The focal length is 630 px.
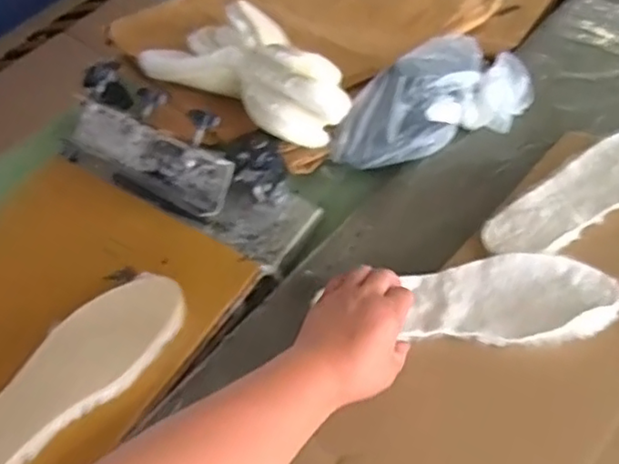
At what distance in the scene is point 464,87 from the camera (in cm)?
70.8

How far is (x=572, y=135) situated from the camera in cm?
71.9

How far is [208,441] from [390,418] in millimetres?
224

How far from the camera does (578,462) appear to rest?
0.501 m

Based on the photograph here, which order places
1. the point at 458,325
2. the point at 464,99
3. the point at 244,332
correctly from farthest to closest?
the point at 464,99, the point at 244,332, the point at 458,325

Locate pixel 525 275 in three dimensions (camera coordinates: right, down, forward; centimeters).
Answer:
(20.7, 4.1, 59.2)

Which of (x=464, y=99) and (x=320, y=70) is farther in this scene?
(x=464, y=99)

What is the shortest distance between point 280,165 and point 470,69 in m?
0.251

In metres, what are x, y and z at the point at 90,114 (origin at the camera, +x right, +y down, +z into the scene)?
(-0.260, -0.141, 0.752)

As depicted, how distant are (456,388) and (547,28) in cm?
53.2

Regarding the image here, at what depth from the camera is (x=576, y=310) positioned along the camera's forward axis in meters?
0.556

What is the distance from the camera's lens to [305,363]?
1.544ft

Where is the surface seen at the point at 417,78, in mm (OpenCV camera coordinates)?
(121, -173, 691)

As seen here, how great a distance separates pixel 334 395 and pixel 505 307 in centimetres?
20.3

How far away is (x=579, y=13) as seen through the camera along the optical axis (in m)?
0.840

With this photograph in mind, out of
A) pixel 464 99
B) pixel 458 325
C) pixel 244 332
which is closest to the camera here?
pixel 458 325

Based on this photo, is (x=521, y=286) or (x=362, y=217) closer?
(x=521, y=286)

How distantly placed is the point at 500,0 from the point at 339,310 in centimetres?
59.9

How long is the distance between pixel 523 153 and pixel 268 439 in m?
0.461

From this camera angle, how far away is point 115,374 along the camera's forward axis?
626mm

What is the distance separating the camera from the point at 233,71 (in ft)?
2.306

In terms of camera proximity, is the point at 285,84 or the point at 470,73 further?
the point at 470,73

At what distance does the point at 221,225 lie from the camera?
2.449ft
